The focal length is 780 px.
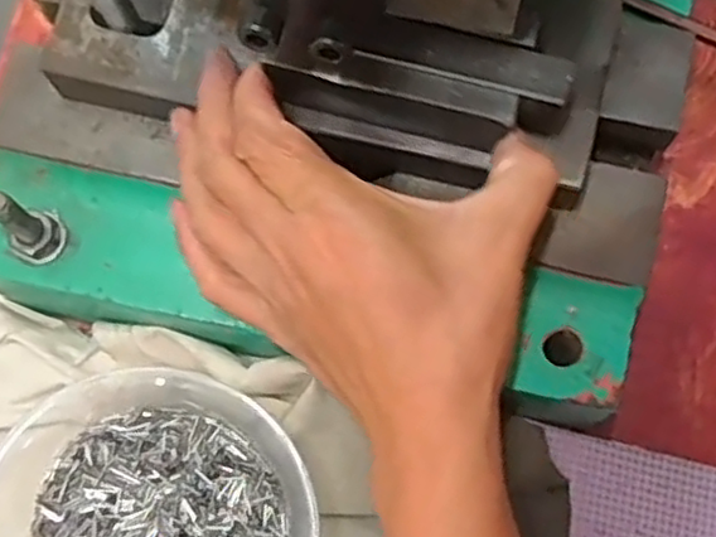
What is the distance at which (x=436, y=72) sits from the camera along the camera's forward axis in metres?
0.264

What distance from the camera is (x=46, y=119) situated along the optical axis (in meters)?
0.316

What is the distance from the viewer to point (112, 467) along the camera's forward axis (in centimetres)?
29.7

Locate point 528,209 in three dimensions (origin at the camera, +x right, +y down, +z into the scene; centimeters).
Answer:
(5.4, -1.8, 24.8)

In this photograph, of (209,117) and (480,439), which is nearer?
(480,439)

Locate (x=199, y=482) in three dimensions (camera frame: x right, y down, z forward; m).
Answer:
(-0.060, 0.082, 0.296)

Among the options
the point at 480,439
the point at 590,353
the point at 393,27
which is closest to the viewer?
the point at 480,439

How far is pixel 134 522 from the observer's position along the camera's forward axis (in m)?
0.291

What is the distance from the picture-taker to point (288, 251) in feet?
0.808

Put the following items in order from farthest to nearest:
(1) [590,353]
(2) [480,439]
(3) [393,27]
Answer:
(1) [590,353] > (3) [393,27] > (2) [480,439]

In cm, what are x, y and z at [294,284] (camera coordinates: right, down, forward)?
(-2.0, 0.6, 24.9)

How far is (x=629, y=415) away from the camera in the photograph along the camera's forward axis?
33.3cm

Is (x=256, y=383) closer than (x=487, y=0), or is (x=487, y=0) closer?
(x=487, y=0)

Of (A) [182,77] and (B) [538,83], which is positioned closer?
(B) [538,83]

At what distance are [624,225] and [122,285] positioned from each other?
0.191 meters

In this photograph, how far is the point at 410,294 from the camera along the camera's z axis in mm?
232

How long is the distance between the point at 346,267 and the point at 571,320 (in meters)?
0.105

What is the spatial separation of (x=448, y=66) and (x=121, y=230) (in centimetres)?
13.8

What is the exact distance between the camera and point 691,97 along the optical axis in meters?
0.387

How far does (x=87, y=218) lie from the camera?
315 millimetres

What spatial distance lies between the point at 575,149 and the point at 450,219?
0.221ft

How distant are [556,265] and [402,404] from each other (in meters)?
0.093

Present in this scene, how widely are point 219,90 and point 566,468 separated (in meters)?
0.200
